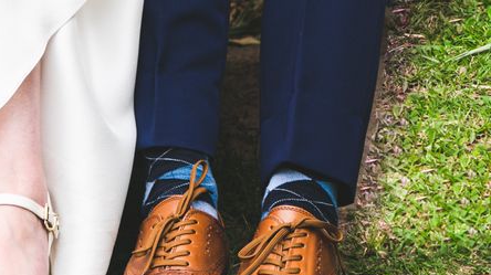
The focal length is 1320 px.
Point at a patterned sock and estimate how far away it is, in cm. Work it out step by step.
Pixel: (176, 178)
Endpoints: (145, 162), (217, 197)
Size in the image = sqrt((217 - 145)^2 + (197 - 162)^2) = 80 px
True size: about 8.3 cm
Distance from the camera = focal length * true size / size in the image = 1320 * 8.3 / 80 = 137.0 cm
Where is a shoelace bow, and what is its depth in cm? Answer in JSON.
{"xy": [174, 229], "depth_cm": 130.1}
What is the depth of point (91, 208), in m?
1.358
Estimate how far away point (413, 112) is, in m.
1.617
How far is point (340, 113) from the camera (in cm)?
131.5
